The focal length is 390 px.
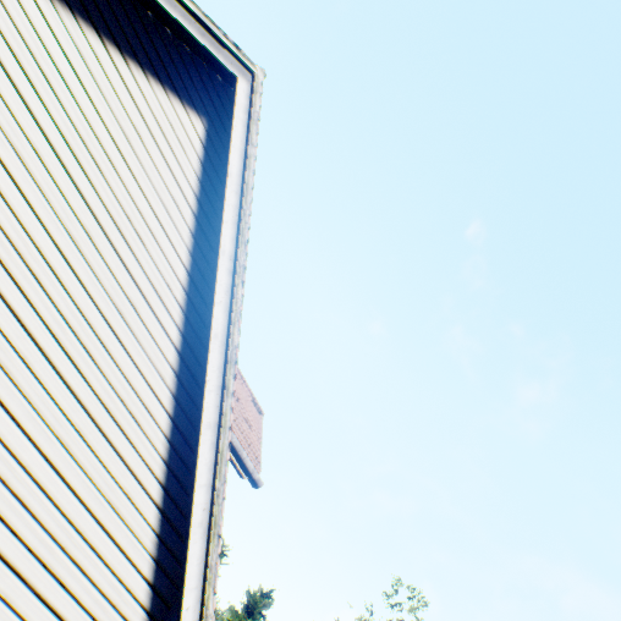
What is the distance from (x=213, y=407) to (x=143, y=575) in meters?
1.87

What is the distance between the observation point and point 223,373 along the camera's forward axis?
4.69m

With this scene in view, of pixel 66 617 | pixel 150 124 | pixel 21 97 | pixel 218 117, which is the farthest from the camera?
pixel 218 117

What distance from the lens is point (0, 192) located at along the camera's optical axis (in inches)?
151

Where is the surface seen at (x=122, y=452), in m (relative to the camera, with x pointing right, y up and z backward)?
(-2.00, -1.52, -4.21)

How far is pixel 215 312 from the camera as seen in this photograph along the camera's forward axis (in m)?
4.73

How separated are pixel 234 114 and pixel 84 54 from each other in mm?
1650

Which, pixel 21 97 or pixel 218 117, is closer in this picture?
pixel 21 97

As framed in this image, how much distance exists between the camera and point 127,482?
4.20m

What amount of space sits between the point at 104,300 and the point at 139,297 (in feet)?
1.20

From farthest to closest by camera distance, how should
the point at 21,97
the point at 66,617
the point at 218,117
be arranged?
the point at 218,117, the point at 21,97, the point at 66,617

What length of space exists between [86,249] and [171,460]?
8.14 ft

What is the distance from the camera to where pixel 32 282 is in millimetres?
3898

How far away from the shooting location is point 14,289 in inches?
149

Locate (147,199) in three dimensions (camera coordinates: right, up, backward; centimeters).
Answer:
(-191, 128, -478)

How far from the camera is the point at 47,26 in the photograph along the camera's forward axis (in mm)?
4310

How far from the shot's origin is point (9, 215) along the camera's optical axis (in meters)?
3.85

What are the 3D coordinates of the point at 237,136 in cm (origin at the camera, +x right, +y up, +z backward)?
(-96, 226, -531)

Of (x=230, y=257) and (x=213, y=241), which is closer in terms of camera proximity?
(x=230, y=257)

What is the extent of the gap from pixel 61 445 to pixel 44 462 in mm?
187

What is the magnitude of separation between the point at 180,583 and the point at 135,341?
9.20ft

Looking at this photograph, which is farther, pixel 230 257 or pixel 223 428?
pixel 230 257

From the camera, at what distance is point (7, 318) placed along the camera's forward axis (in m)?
3.73
